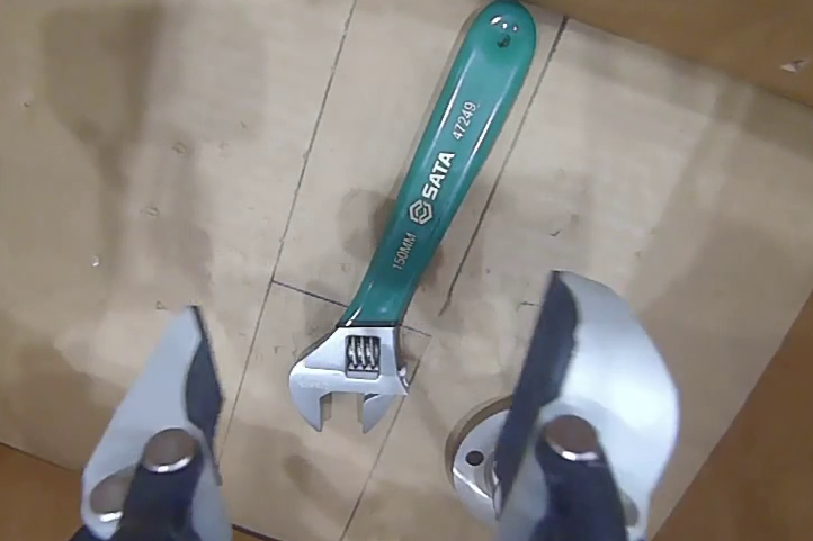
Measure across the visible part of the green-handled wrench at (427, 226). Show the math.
True span: about 12.9 cm
Edges: (343, 391), (533, 19)
Span in the image = sqrt((533 - 343)^2 + (391 - 19)^2) = 418 px
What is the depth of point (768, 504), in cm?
15.9
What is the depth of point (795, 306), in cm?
17.4
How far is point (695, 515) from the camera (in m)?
0.191
